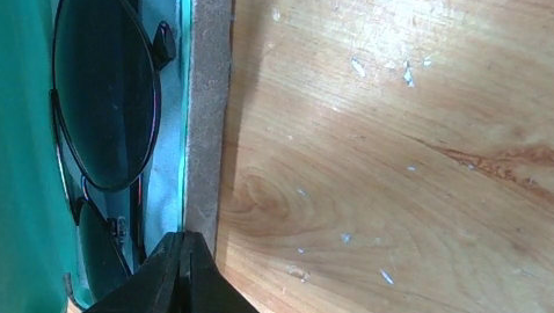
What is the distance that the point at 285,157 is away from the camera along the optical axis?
13.3 centimetres

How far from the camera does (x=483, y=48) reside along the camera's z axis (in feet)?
0.325

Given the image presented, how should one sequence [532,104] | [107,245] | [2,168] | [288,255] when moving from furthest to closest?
[107,245] → [288,255] → [2,168] → [532,104]

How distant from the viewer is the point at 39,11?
134 millimetres

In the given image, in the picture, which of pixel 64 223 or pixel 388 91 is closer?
pixel 388 91

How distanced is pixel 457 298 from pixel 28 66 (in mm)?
129

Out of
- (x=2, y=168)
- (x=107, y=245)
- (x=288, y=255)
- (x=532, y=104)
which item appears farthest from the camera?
(x=107, y=245)

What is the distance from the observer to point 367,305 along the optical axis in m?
0.139

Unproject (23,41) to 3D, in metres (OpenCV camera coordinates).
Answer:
(-0.071, -0.032, 0.132)

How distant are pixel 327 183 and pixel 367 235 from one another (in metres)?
0.017

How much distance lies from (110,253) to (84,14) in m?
0.083

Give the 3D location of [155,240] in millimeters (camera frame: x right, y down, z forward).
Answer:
(-39, 27, 157)

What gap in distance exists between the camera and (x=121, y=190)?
0.151 meters

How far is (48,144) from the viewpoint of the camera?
0.152m

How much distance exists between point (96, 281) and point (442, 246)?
124 millimetres

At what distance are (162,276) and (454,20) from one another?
7.6 cm

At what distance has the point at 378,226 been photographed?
0.417 feet

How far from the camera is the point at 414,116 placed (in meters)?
0.111

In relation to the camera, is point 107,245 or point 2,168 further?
point 107,245

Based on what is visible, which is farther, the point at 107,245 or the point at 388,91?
the point at 107,245

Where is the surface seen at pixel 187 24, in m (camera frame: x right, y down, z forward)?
(-0.021, -0.030, 0.112)

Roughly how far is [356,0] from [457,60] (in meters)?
0.023

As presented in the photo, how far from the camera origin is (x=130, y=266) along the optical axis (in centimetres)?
16.7
